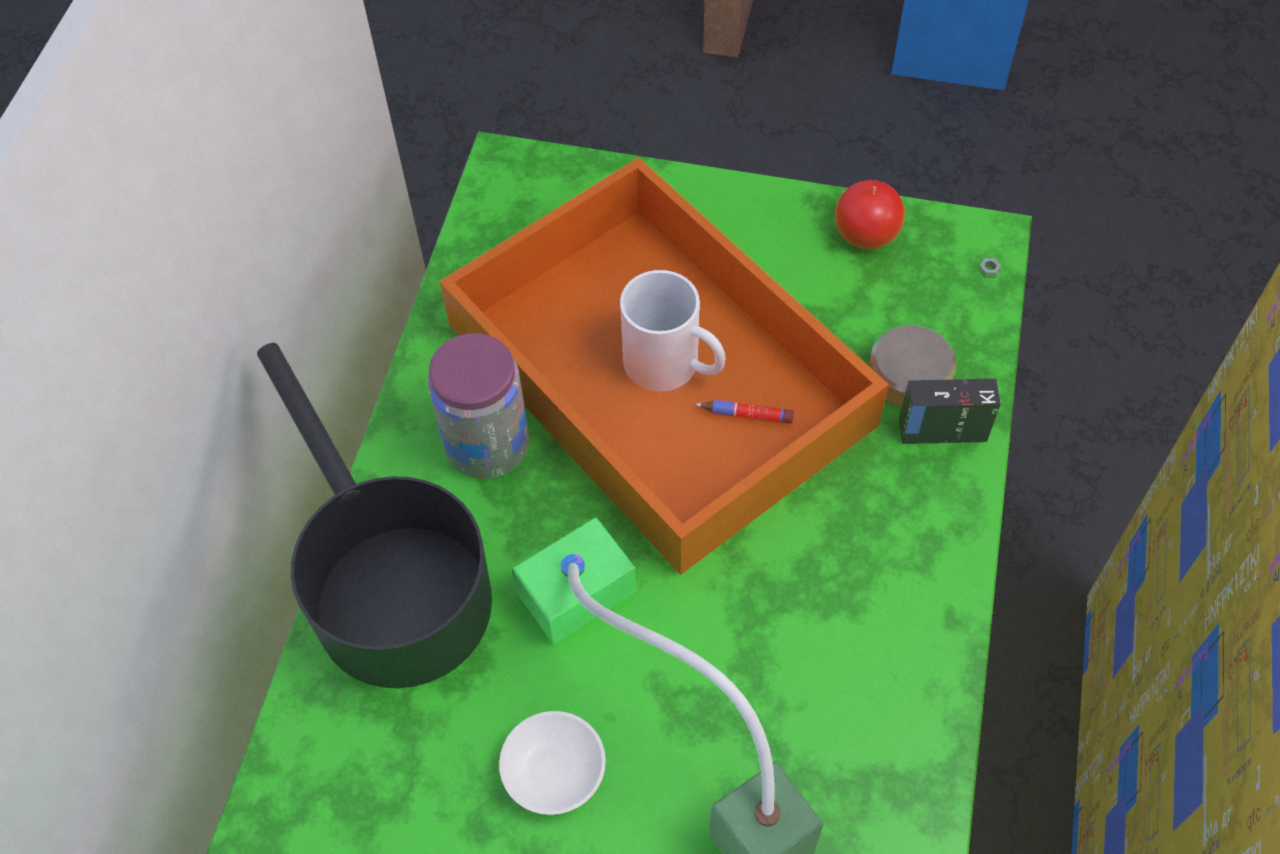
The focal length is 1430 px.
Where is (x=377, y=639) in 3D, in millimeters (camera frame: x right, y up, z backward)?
(-242, -196, -1321)

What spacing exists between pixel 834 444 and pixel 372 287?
645mm

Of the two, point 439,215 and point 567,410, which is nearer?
point 567,410

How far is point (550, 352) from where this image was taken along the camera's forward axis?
1.489m

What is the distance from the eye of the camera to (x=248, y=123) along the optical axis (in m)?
1.315

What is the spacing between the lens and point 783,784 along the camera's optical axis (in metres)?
1.156

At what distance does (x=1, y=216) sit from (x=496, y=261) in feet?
1.909

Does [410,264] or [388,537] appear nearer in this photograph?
[388,537]

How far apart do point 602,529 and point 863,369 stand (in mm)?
299

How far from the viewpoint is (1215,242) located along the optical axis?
2.668 m

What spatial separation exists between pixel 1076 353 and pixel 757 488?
139.3cm

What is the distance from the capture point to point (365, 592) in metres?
1.346

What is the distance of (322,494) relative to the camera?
1.688m

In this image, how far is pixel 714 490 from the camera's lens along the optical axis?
1.399m

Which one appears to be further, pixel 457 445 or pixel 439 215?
pixel 439 215

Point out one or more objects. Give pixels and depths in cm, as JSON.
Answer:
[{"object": "nut", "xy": [991, 264], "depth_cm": 153.7}, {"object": "marker", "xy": [748, 411], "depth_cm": 143.1}]

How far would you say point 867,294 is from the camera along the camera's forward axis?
152.5 centimetres

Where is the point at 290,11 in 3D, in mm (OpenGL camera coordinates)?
(-332, 395, -1363)
